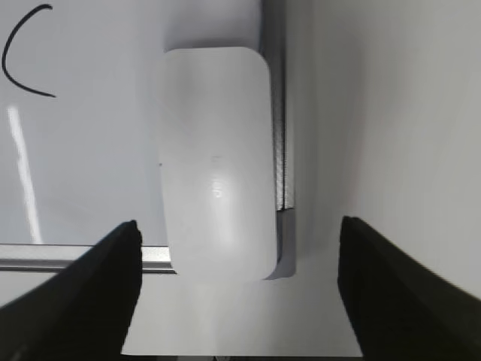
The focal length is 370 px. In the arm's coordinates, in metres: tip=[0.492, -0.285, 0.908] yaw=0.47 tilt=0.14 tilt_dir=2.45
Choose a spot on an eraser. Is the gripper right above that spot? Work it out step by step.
Eraser: at (214, 162)
Where the gripper would land: (244, 164)
Error right in the image ≈ -0.017 m
Error up in the image ≈ 0.001 m
Image right, in the arm's axes = (cos(yaw), sin(yaw)) = (cos(0.47), sin(0.47)) = (0.892, 0.453)
Image up, in the arm's axes = (-sin(yaw), cos(yaw)) = (-0.453, 0.892)
Move = error right · image right + error up · image up = -0.017 · (0.892, 0.453) + 0.001 · (-0.453, 0.892) = (-0.016, -0.007) m
New position = tip + move = (0.492, -0.285) + (-0.016, -0.007) = (0.476, -0.292) m
Length of the move = √((-0.016)² + (-0.007)²) = 0.017 m
Lined up (within 0.02 m)? 0.017 < 0.02, so yes
